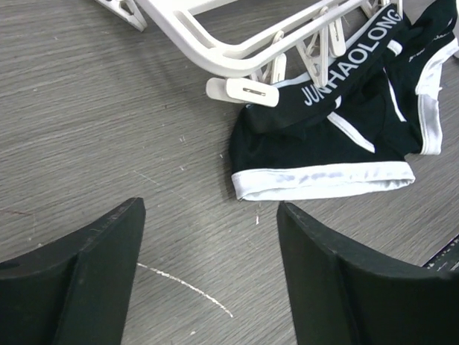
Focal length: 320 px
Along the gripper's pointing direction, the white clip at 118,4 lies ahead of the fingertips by 16.9cm.
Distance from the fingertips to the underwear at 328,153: 17.9cm.
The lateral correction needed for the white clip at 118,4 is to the left.
